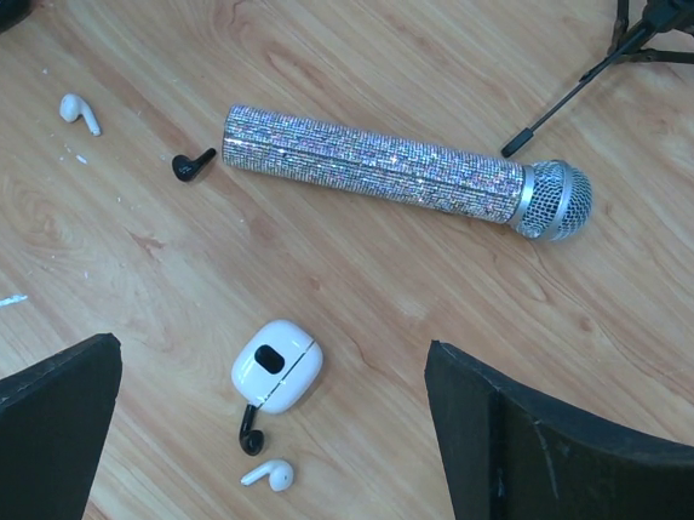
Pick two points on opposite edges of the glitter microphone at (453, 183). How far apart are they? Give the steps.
Real size ≈ 22.3 cm
Opposite edges: (223, 143), (589, 207)
Apparent size = √((589 − 223)² + (207 − 143)²) = 372 px
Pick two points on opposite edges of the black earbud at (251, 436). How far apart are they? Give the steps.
Real size ≈ 2.9 cm
Opposite edges: (251, 405), (251, 455)
Apparent size = 455 − 405 = 50 px
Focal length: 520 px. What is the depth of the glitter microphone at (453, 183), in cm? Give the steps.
Distance from the camera = focal length × real size ÷ apparent size = 520 × 22.3 ÷ 372 = 31.2 cm
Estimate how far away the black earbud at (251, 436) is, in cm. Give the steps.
Distance from the camera = focal length × real size ÷ apparent size = 520 × 2.9 ÷ 50 = 30.2 cm
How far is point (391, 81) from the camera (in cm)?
36.6
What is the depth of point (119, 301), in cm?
33.4
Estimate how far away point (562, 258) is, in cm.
35.1
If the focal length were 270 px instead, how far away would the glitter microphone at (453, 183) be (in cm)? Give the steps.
Distance from the camera = focal length × real size ÷ apparent size = 270 × 22.3 ÷ 372 = 16.2 cm
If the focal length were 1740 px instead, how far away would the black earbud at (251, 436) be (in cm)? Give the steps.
Distance from the camera = focal length × real size ÷ apparent size = 1740 × 2.9 ÷ 50 = 100.9 cm
